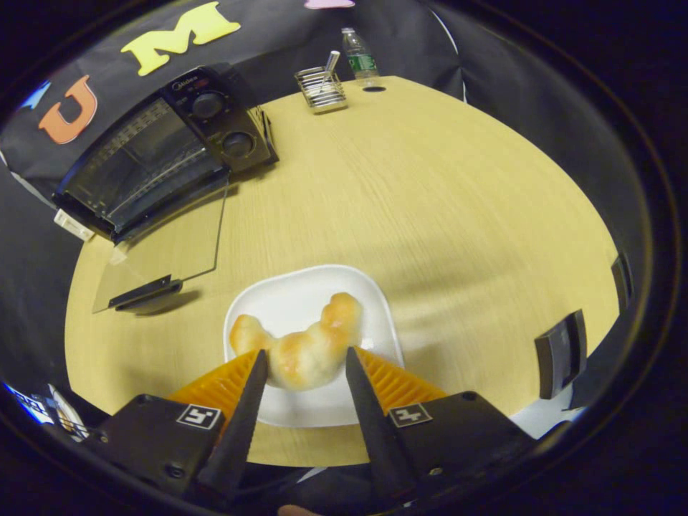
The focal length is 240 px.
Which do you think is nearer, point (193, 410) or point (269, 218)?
point (193, 410)

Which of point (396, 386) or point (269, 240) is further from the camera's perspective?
point (269, 240)

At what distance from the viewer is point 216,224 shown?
252mm

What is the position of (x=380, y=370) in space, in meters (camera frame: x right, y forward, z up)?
(0.022, 0.112, -0.069)

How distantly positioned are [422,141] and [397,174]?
0.282 ft

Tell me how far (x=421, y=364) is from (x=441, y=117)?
37.6 centimetres

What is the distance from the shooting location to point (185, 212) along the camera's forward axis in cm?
28.5

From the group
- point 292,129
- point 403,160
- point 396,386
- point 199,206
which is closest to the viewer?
point 396,386

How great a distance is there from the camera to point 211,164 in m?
0.258

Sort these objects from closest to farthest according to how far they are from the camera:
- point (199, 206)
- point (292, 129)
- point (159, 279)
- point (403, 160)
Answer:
point (159, 279)
point (403, 160)
point (199, 206)
point (292, 129)

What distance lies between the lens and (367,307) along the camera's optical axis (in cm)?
16.7

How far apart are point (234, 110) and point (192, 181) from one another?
137 millimetres

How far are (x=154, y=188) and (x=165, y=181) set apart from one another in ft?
0.084

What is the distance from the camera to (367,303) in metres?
0.168

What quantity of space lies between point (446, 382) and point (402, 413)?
0.290 ft

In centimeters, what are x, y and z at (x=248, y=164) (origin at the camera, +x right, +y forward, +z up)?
(-12.1, 26.2, 14.2)

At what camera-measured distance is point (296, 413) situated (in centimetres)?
13.2

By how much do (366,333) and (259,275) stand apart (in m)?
0.114

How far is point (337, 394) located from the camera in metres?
0.137

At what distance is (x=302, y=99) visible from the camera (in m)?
0.414

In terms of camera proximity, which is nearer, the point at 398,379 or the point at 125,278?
the point at 398,379

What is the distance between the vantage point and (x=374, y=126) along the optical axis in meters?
0.286

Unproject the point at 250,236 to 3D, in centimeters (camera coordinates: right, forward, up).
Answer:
(-9.8, 22.9, 2.7)
